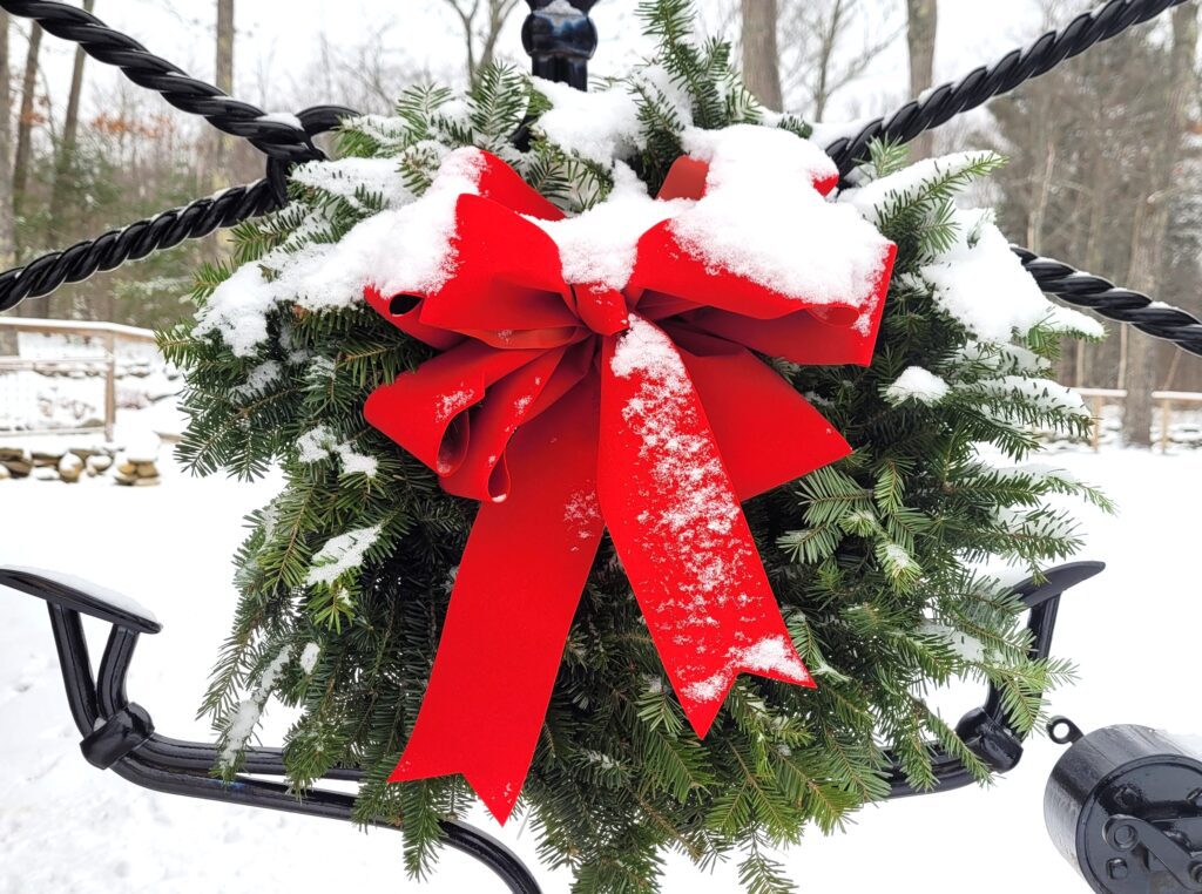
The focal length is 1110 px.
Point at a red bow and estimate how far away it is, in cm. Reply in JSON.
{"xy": [601, 460], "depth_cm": 56.2}
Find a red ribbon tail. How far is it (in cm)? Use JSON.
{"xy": [512, 610], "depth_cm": 57.8}
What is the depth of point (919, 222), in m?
0.63
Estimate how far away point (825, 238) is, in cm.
56.2
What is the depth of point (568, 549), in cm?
58.6
